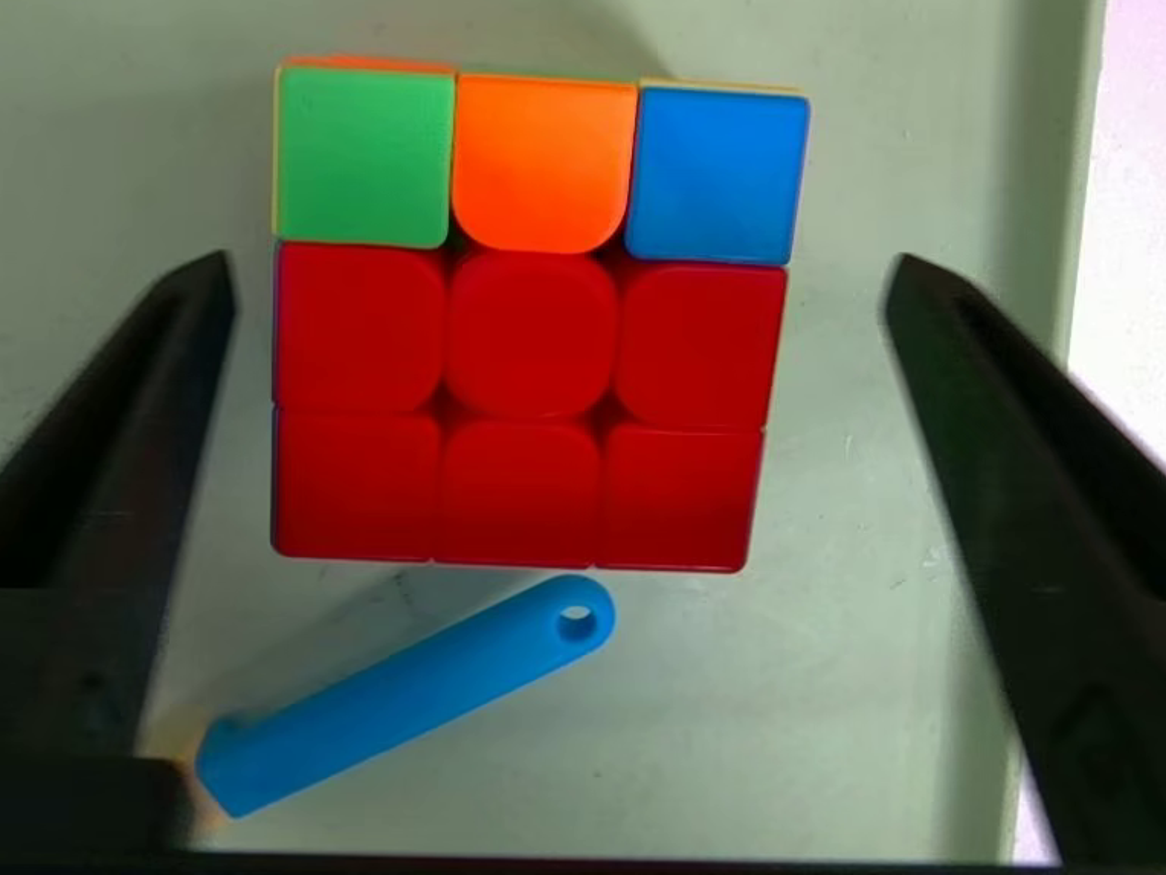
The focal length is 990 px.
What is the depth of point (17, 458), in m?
0.08
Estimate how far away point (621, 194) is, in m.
0.10
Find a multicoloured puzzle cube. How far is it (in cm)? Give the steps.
Location: (527, 345)
Opposite edges: (276, 304), (780, 326)
Span in the image = √((780 − 276)² + (326 − 304)²) = 504 px
Actual span ≈ 5.3 cm
Depth = focal length × actual span / span in the image = 990 × 5.3 / 504 = 10.4 cm
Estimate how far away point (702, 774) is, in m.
0.18
